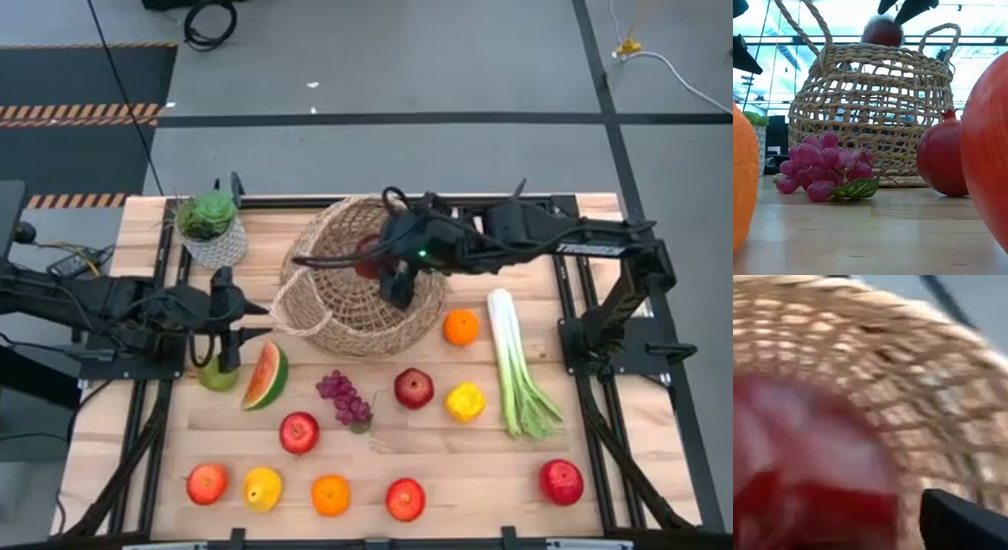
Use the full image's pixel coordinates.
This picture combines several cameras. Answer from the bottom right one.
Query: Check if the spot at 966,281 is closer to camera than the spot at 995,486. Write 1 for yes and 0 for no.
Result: 0
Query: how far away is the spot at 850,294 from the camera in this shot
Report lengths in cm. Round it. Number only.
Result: 23
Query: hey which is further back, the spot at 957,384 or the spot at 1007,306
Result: spot at 1007,306
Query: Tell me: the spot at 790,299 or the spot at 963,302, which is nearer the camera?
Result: spot at 790,299
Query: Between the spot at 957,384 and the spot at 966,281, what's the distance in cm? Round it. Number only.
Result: 189
